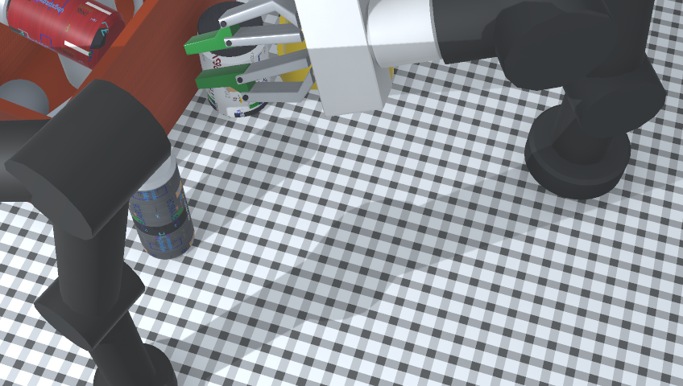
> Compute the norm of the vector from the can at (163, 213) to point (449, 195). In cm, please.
29.6 cm
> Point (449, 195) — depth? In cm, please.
93.9 cm
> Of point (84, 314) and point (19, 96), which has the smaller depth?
Point (84, 314)
